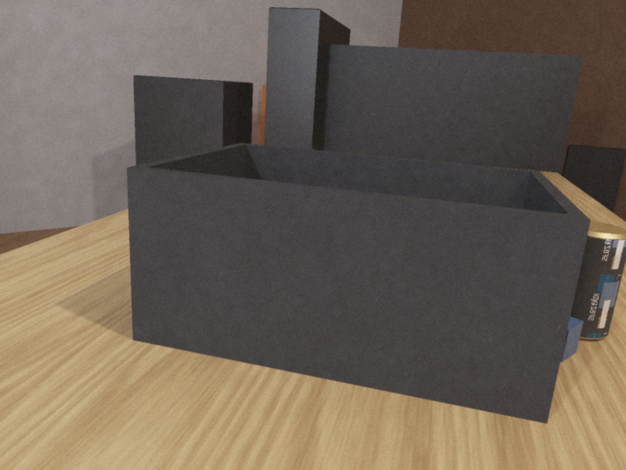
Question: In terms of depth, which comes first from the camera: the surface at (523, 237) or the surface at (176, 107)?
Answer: surface at (523, 237)

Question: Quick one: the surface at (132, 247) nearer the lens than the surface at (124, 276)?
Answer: yep

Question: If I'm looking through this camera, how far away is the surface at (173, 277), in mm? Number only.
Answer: 481

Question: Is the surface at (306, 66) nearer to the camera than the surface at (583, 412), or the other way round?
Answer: surface at (583, 412)

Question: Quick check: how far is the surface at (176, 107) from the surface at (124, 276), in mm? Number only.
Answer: 1679

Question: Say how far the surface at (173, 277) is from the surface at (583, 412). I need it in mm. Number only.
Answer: 376

